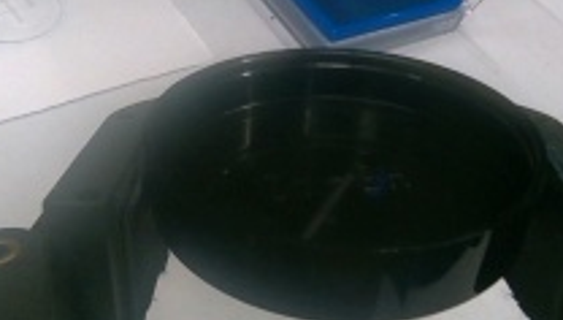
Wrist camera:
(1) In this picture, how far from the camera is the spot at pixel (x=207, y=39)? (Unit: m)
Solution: 0.238 metres.
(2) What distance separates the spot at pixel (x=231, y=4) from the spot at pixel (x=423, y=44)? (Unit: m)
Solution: 0.091 metres.
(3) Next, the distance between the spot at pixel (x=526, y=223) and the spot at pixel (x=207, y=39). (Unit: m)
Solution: 0.177 metres.
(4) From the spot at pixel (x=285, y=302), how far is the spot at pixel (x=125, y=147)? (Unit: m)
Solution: 0.031 metres.
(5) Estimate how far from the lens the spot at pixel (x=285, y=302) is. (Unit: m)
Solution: 0.078 metres.
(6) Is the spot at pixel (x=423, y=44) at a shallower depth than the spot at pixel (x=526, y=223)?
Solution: Nope.
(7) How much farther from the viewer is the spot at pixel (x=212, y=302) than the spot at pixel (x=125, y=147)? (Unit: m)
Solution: 0.085 metres.
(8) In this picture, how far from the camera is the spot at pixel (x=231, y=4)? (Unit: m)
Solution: 0.257 metres.
